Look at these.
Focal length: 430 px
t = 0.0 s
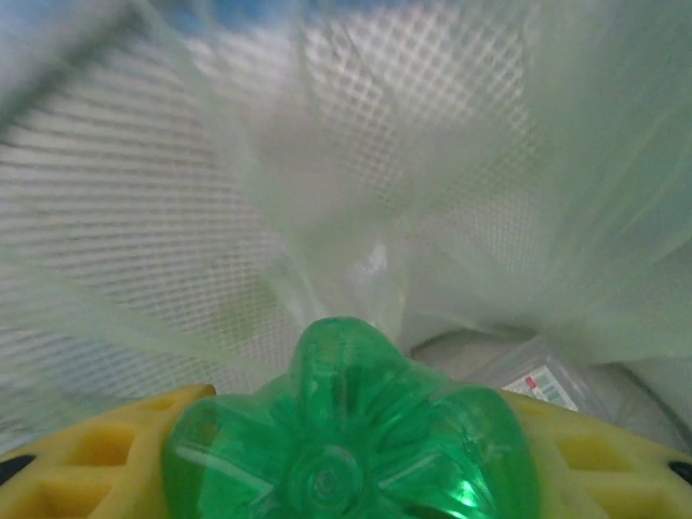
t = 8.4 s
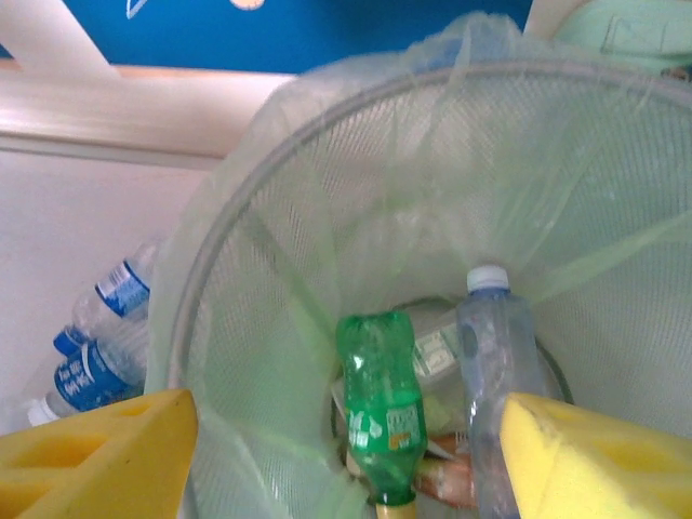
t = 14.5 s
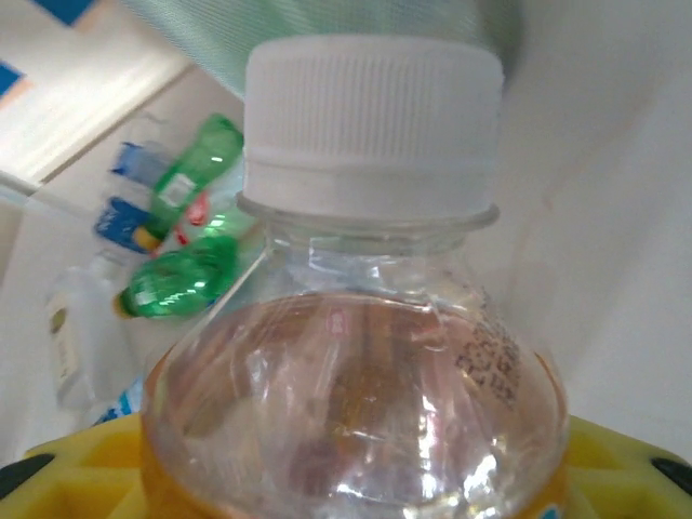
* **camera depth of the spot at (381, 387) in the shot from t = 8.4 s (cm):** 31
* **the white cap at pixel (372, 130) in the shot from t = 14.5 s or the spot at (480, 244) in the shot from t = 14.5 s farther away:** spot at (480, 244) in the shot from t = 14.5 s
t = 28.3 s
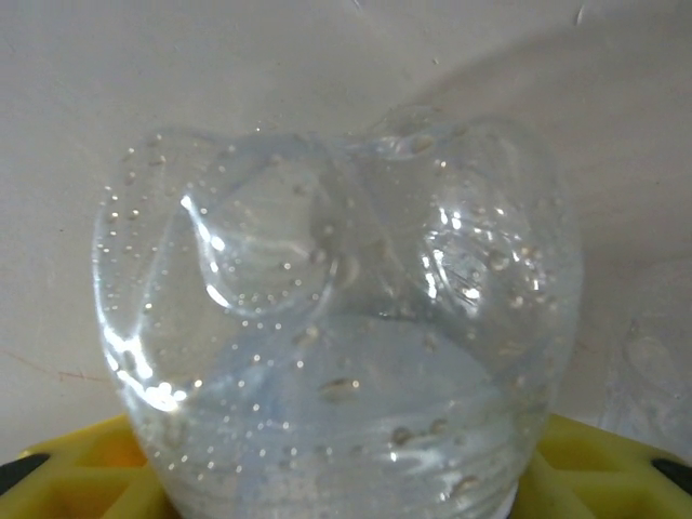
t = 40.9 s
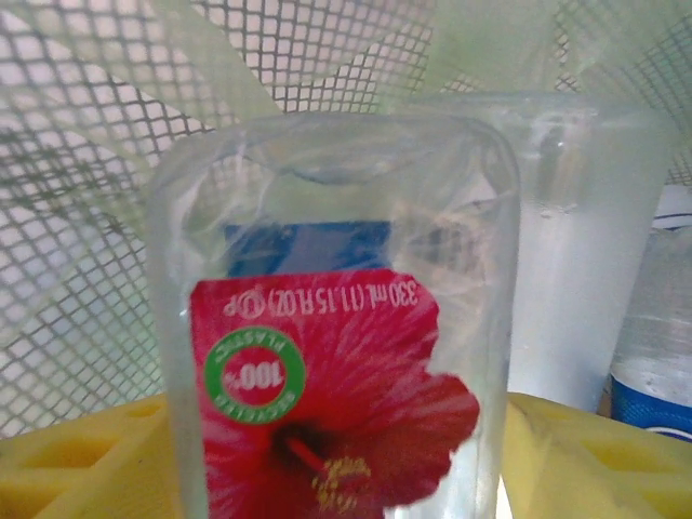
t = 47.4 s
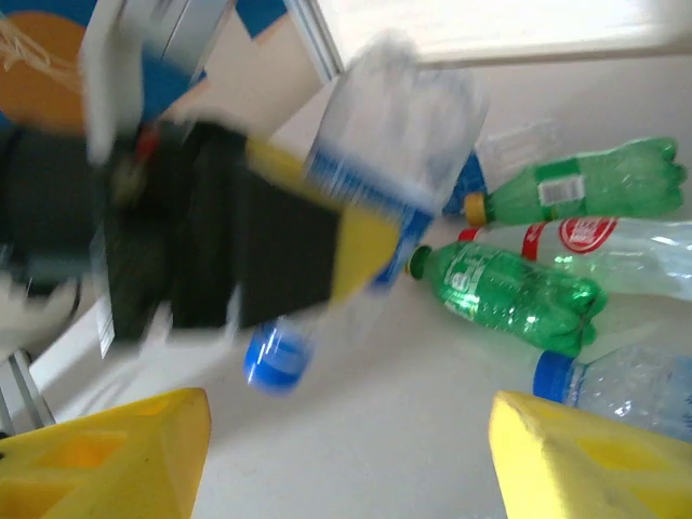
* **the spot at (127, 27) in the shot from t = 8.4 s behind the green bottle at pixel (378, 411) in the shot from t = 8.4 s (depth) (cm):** 10
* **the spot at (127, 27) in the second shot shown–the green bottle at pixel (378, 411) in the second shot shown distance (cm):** 42
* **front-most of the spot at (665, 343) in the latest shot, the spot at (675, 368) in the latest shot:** spot at (675, 368) in the latest shot
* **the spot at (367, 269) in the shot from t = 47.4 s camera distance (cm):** 15
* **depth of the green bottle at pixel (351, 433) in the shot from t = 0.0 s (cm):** 6
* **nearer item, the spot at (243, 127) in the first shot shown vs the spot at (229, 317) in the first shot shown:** spot at (243, 127) in the first shot shown
